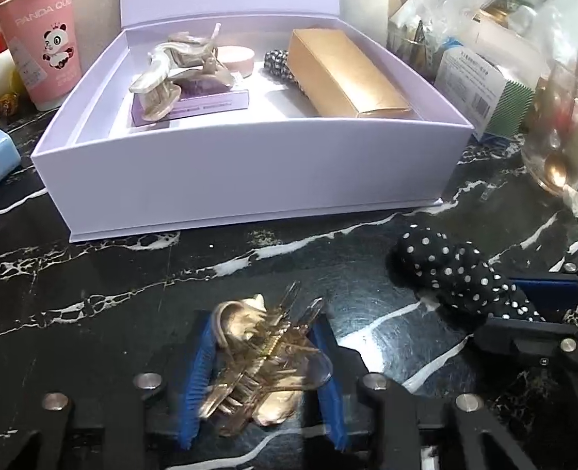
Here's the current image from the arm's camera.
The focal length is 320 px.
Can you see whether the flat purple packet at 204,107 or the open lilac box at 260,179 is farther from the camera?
Between the flat purple packet at 204,107 and the open lilac box at 260,179, the one lying at greater depth is the flat purple packet.

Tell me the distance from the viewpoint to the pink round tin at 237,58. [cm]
From where the picture was taken, the pink round tin at 237,58 is about 25.3 cm away.

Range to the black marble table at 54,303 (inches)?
Seen from the camera, the black marble table at 54,303 lies at a depth of 4.8 in.

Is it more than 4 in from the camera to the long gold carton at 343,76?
Yes.

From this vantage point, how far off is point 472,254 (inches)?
From the viewpoint of this photo, point 472,254 is 5.1 in away.

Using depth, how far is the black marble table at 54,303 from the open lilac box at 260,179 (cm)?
As the crow flies, the black marble table at 54,303 to the open lilac box at 260,179 is 12.0 cm.

